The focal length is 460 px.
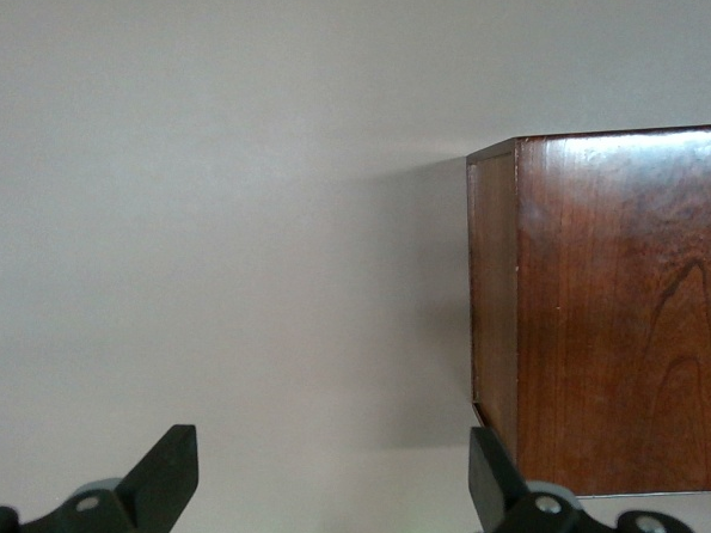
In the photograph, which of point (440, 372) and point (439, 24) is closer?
point (439, 24)

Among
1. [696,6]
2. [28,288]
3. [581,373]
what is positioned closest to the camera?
[581,373]

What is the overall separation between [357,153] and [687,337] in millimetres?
414

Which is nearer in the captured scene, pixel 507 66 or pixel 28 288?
pixel 507 66

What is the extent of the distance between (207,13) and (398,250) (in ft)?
1.26

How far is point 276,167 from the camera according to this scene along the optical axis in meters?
0.61

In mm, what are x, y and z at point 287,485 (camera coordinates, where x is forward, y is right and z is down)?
(681, -101, 327)

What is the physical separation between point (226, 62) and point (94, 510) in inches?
23.37

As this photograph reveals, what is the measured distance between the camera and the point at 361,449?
0.67 metres

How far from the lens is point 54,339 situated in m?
0.66

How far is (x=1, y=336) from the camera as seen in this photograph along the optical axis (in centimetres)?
66.0

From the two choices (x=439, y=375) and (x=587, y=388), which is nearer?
(x=587, y=388)

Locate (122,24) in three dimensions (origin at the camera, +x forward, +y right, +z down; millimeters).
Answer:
(591, -294, -306)

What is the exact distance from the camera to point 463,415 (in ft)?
2.14

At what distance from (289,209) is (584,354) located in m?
0.39

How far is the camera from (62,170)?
2.040 feet

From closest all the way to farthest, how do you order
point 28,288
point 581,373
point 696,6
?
1. point 581,373
2. point 696,6
3. point 28,288

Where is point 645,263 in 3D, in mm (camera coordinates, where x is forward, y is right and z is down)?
(403, 257, -3)

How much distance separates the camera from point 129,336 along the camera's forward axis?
0.65m

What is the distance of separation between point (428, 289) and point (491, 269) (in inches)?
5.60

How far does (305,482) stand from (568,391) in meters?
0.42

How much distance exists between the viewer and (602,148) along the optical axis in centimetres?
39.0

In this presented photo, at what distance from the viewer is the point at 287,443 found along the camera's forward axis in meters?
0.67
